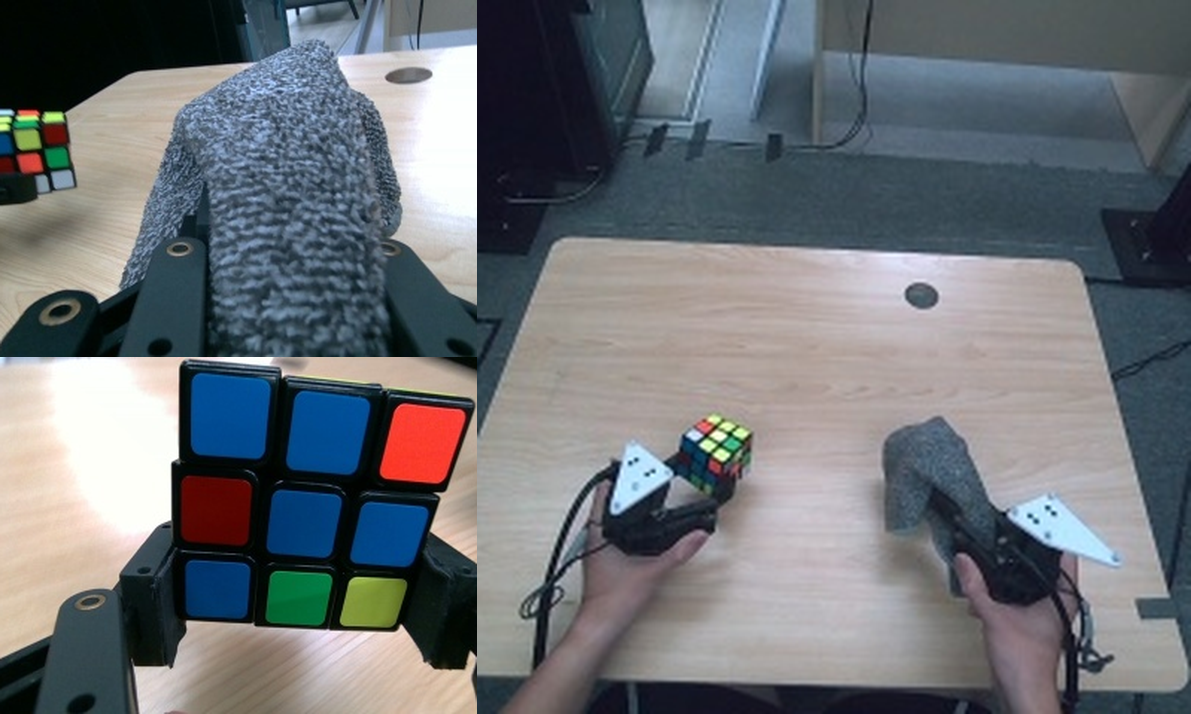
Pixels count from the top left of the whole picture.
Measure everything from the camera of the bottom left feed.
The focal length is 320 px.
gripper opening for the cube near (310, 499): 1.6 centimetres
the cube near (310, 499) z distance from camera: 7.4 centimetres
